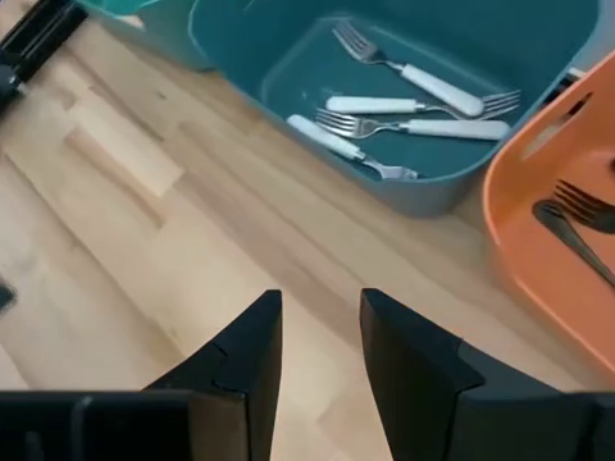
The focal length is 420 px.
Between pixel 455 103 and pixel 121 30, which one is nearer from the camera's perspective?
pixel 455 103

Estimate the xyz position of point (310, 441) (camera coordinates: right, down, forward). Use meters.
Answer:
(0.002, 0.170, 0.333)

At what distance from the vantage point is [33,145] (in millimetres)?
510

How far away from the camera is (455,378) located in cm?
6.2

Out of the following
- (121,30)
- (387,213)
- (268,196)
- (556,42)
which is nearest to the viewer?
(556,42)

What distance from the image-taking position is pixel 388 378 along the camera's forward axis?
8.4 centimetres

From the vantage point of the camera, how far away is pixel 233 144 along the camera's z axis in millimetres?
440

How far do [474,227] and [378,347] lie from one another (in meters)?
0.296

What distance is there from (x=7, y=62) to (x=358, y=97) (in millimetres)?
483

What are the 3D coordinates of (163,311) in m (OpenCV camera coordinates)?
(-0.141, 0.079, 0.398)

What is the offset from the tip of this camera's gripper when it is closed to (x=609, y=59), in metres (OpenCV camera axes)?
(0.170, -0.118, 0.139)

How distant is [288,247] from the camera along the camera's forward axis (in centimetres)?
38.9

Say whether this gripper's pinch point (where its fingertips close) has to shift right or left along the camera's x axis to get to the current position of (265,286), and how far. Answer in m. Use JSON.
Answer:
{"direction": "left", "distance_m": 0.044}

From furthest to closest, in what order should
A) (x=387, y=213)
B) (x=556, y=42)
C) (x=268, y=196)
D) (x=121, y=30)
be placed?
(x=121, y=30) > (x=268, y=196) > (x=387, y=213) > (x=556, y=42)

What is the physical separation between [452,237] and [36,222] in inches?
17.96

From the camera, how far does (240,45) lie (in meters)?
0.398

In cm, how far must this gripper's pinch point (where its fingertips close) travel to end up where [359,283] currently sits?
25.9

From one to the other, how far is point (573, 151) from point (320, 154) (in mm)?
198

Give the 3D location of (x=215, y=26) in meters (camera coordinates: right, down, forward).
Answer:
(-0.082, -0.182, 0.367)

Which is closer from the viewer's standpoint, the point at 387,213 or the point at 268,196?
the point at 387,213

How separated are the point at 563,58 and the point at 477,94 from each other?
3.87 inches

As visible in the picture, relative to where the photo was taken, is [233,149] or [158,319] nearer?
[158,319]

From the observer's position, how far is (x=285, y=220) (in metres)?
0.399

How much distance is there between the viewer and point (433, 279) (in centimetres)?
35.1

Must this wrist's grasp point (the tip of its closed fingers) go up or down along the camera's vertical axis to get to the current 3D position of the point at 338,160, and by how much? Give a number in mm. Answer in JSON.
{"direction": "up", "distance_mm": 74}

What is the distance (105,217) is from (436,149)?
352 millimetres

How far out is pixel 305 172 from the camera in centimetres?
40.9
